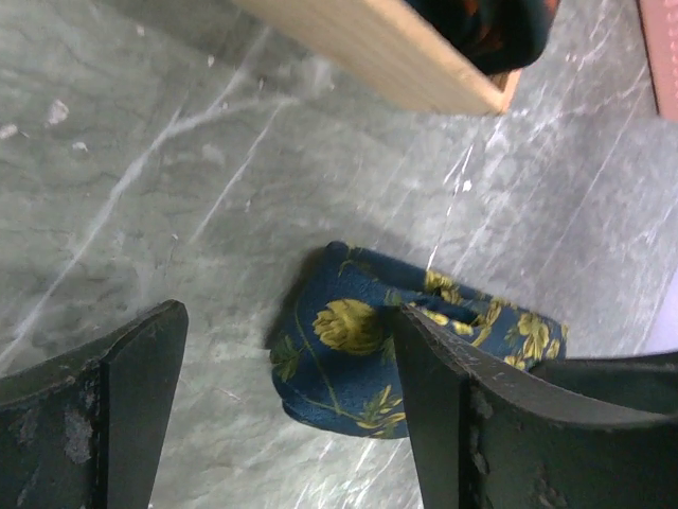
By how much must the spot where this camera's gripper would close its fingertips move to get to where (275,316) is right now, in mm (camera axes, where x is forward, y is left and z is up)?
(42, 10, -8)

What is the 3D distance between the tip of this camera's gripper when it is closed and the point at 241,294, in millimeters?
35

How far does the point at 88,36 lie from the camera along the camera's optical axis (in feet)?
0.39

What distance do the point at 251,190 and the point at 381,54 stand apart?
0.211ft

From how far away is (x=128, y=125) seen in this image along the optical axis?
0.13 m

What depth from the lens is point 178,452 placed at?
0.17 meters

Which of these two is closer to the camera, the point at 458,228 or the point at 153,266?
the point at 153,266

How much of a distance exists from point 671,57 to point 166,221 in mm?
419

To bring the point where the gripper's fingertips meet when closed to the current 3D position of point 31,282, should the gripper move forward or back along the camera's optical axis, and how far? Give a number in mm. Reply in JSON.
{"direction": "back", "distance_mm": 25}

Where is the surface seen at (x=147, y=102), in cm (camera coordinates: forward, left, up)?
(13.4, 5.8, 4.6)

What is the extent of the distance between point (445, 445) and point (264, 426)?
126 mm

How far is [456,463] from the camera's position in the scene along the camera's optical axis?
0.09 metres

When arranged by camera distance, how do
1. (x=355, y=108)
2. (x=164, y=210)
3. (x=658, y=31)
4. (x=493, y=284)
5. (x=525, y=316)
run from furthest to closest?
(x=658, y=31) > (x=525, y=316) > (x=493, y=284) > (x=355, y=108) > (x=164, y=210)

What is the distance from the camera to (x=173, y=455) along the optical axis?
0.17m

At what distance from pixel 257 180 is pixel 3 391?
11.1 cm

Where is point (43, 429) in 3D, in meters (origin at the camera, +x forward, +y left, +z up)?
(0.066, 0.045, -0.027)

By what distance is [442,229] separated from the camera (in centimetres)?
25.6

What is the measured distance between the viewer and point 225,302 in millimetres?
171

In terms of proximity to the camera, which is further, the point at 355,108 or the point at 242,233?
the point at 355,108

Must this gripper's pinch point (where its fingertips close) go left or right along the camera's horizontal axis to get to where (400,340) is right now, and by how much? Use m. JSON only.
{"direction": "right", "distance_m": 0.035}

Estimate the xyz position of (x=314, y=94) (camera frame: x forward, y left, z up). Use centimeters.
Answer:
(17.5, 1.0, 6.1)

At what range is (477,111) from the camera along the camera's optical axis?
0.18 m

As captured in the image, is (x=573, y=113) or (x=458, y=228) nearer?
(x=458, y=228)

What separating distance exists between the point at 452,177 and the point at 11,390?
22.1 cm

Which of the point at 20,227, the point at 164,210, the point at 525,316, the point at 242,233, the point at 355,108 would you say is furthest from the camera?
the point at 525,316

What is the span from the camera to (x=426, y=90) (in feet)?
0.57
